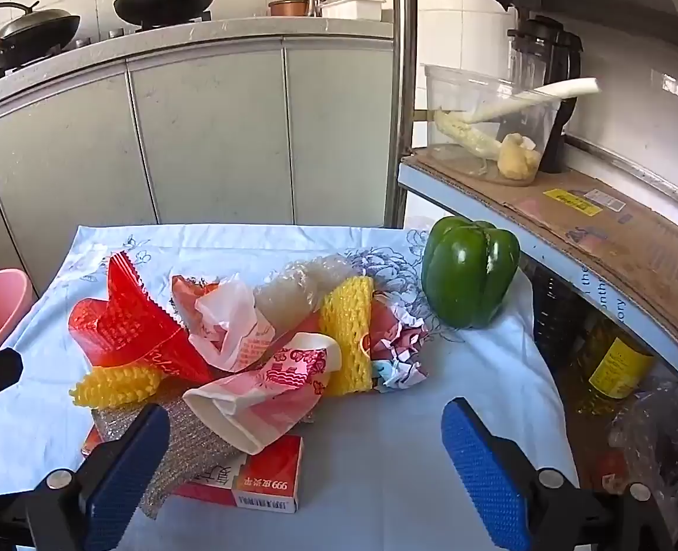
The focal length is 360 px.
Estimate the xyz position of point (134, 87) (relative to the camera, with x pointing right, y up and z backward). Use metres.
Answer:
(-0.453, 0.443, -0.653)

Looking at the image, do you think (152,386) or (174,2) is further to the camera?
(174,2)

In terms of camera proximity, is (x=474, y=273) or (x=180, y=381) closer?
(x=180, y=381)

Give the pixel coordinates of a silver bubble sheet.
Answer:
(186,444)

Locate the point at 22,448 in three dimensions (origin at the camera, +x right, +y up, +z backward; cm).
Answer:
(-23.5, -12.7, -16.9)

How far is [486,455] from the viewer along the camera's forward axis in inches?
3.06

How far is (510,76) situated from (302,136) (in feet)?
1.927

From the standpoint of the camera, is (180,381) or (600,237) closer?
(180,381)

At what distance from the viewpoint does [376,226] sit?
1.312m

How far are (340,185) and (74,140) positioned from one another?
784mm

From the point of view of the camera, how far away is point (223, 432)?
0.170 meters

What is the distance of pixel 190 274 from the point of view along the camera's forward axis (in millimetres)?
349

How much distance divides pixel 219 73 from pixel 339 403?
828mm

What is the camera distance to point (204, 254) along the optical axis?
1.223 feet

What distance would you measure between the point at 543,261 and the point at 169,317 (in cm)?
41.5

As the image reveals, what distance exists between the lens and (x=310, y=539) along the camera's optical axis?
158 mm

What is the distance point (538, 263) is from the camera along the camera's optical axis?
41.1cm

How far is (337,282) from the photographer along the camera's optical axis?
283mm
